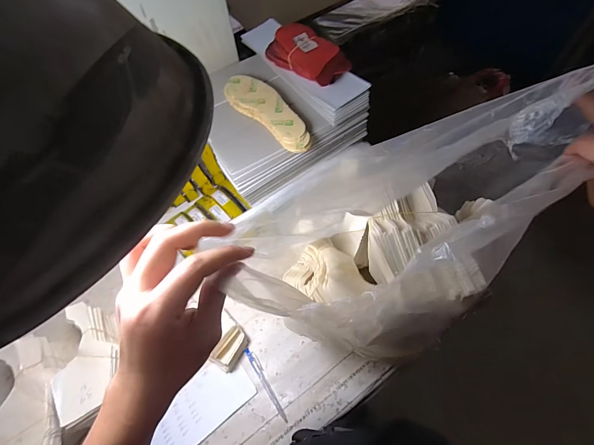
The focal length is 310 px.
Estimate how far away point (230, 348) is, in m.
0.567
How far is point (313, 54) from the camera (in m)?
0.618
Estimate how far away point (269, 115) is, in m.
0.631
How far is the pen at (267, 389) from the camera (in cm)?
57.2
